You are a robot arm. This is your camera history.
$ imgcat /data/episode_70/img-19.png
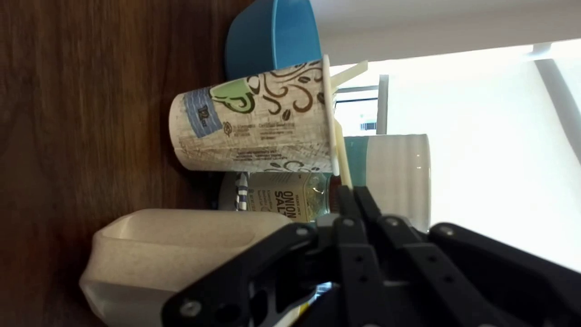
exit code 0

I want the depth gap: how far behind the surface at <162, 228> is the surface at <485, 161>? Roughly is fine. 100 cm
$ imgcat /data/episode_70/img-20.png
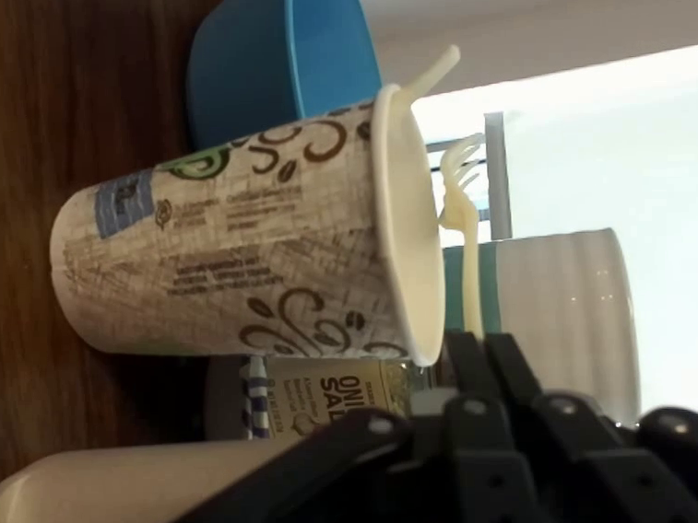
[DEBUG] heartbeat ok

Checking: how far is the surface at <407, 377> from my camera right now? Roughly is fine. 32 cm
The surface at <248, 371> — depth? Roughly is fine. 27 cm
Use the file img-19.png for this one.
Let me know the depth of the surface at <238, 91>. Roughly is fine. 21 cm
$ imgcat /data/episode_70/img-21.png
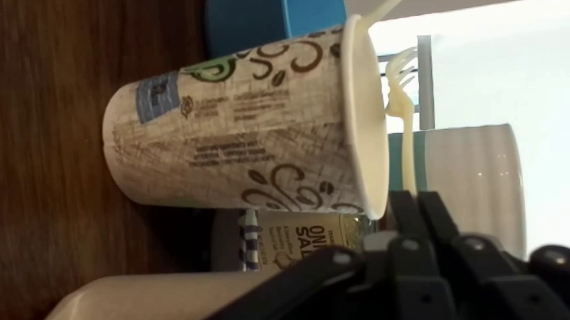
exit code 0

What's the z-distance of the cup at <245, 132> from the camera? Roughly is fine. 19 cm
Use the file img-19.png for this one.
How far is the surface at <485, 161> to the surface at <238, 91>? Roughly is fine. 122 cm
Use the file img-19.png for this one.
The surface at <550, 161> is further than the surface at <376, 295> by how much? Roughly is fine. 102 cm
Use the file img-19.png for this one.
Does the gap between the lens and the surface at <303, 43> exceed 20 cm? yep
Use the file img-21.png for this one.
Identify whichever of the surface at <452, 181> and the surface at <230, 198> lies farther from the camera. the surface at <452, 181>
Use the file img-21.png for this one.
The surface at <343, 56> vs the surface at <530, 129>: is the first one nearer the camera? yep
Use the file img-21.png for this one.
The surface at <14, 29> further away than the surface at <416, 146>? nope
